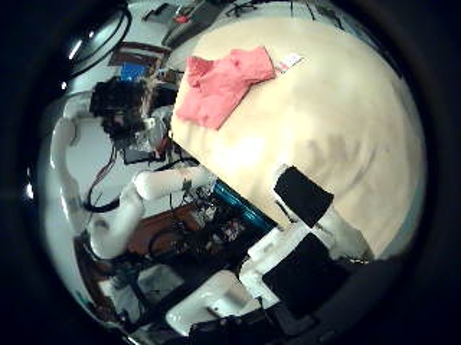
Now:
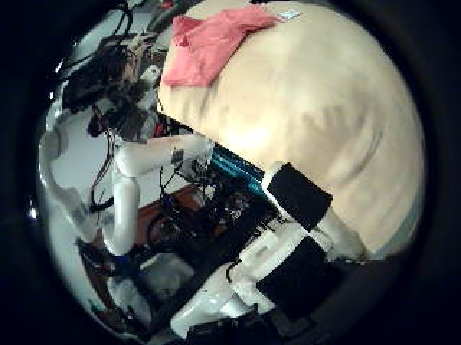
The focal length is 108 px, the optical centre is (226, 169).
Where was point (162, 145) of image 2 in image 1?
[174, 176]
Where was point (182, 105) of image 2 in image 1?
[192, 140]
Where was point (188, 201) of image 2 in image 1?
[189, 221]
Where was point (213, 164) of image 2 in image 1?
[215, 192]
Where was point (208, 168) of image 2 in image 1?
[210, 195]
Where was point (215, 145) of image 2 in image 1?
[218, 180]
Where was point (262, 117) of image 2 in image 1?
[256, 165]
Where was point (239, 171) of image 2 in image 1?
[237, 201]
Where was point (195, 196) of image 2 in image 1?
[196, 216]
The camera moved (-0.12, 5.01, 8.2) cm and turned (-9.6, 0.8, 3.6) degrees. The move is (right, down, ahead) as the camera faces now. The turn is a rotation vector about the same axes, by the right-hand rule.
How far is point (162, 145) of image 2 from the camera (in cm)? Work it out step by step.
In image 1: (174, 176)
Lens distortion: too large to triangulate
Depth by eye ≈ 29.5 cm
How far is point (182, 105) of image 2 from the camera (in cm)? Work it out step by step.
In image 1: (192, 140)
Lens distortion: too large to triangulate
Depth by eye ≈ 38.7 cm
